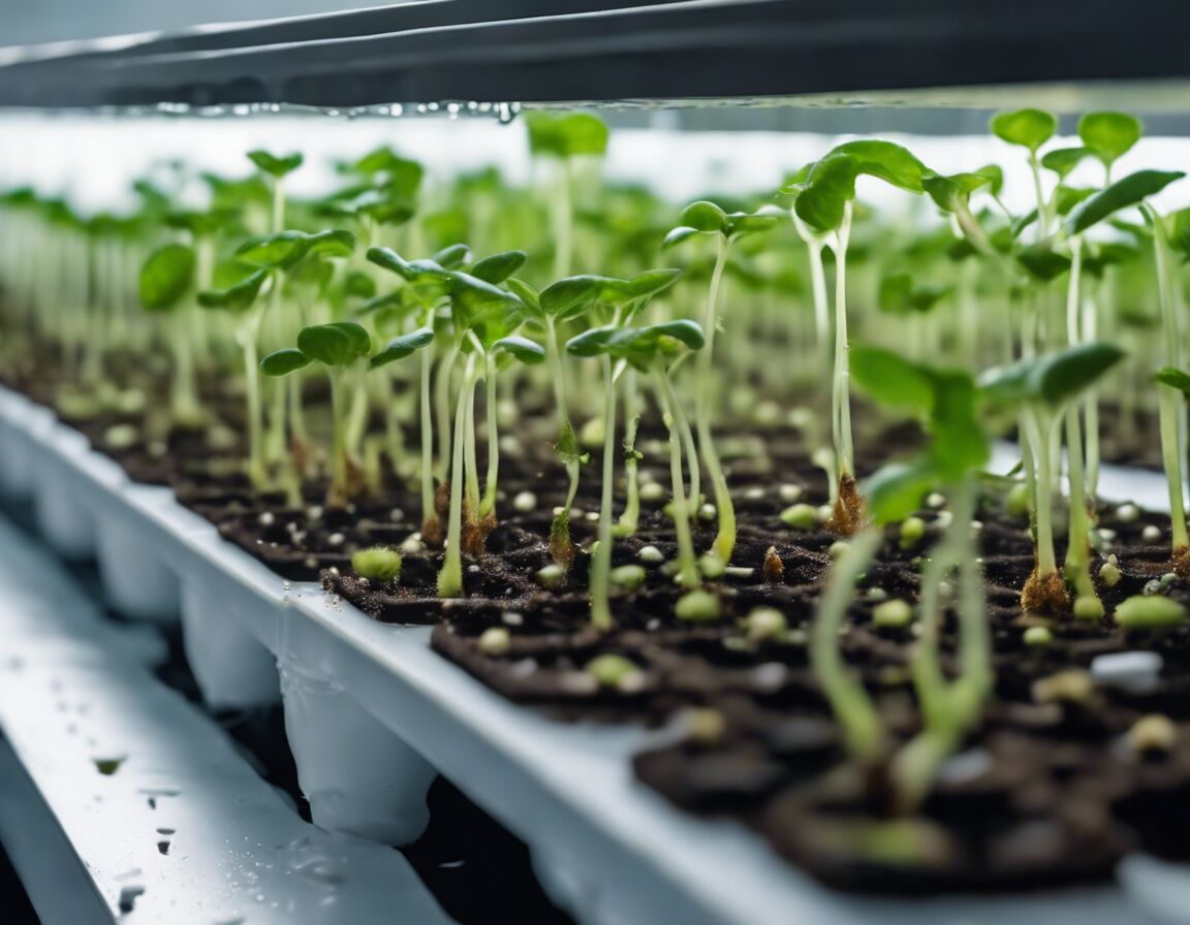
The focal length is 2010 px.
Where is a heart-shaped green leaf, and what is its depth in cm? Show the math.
Pixel: (885, 162)
Edges: (837, 146), (924, 177)
Size in pixels = √((924 − 837)² + (177 − 146)²) = 92 px
Real size ≈ 1.3 cm
Distance = focal length × real size / size in pixels = 2010 × 1.3 / 92 = 28.4 cm
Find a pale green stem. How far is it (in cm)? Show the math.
Pixel: (926, 664)
Edges: (914, 808), (971, 480)
Size in pixels = √((971 − 914)² + (808 − 480)²) = 333 px
Real size ≈ 3.8 cm
Distance = focal length × real size / size in pixels = 2010 × 3.8 / 333 = 22.9 cm
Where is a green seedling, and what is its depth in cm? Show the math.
Pixel: (710, 322)
Edges: (713, 204), (717, 554)
Size in pixels = √((717 − 713)² + (554 − 204)²) = 350 px
Real size ≈ 5.6 cm
Distance = focal length × real size / size in pixels = 2010 × 5.6 / 350 = 32.2 cm
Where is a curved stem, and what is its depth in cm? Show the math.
Pixel: (703, 414)
Edges: (718, 237), (725, 562)
Size in pixels = √((725 − 718)² + (562 − 237)²) = 325 px
Real size ≈ 5.3 cm
Distance = focal length × real size / size in pixels = 2010 × 5.3 / 325 = 32.8 cm
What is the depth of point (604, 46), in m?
0.26
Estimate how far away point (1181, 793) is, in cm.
23.2
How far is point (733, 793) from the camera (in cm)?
22.9
